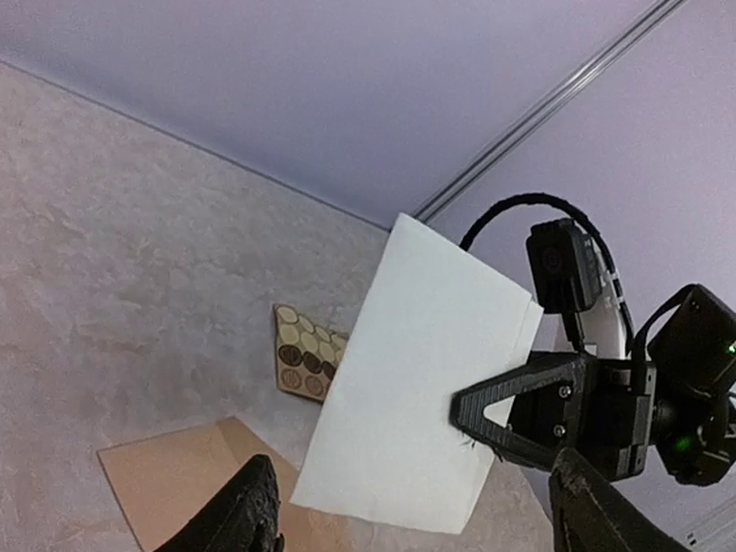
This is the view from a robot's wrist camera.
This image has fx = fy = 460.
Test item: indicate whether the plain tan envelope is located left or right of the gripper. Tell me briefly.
For the plain tan envelope, it's left.
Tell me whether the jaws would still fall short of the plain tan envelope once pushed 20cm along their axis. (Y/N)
N
